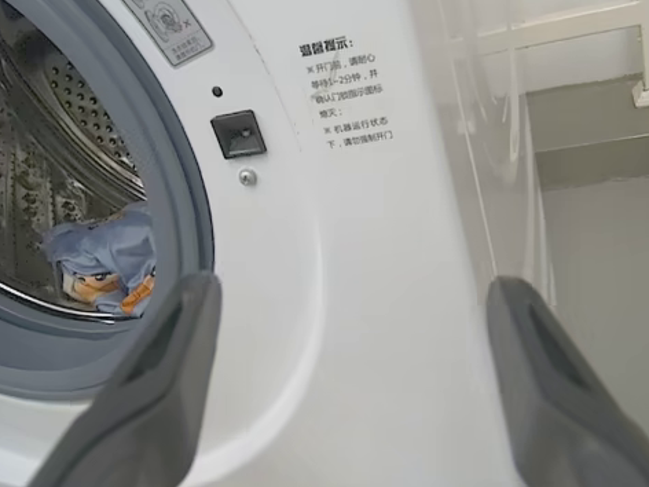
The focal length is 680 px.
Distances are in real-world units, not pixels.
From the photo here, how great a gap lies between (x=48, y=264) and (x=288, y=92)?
14.75 inches

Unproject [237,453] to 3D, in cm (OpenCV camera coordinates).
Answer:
(-5.2, 12.4, 41.5)

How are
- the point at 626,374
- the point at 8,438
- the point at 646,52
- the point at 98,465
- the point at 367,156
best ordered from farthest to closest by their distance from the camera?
the point at 646,52 > the point at 626,374 > the point at 8,438 > the point at 367,156 > the point at 98,465

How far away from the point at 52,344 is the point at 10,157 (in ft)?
0.90

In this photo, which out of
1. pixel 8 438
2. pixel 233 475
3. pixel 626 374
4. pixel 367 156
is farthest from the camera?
pixel 626 374

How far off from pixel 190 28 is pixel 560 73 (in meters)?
0.88

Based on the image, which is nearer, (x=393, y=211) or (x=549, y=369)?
(x=549, y=369)

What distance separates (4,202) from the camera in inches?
25.70

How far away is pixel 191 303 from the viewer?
0.321ft

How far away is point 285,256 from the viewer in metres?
0.34

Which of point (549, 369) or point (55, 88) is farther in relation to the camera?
point (55, 88)

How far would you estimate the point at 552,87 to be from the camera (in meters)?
1.07

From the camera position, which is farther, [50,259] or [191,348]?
[50,259]

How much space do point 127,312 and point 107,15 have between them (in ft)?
0.86

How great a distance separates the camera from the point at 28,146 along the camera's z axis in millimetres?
697

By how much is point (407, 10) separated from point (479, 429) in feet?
0.68

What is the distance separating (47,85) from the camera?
27.10 inches

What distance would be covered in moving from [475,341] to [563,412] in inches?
9.17

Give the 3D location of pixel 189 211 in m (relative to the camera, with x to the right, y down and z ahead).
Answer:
(-0.067, -0.016, 0.338)

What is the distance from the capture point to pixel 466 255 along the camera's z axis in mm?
293

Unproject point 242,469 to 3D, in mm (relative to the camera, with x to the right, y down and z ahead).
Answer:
(-48, 132, 411)

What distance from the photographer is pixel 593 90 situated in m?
1.06

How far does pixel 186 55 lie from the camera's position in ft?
0.95
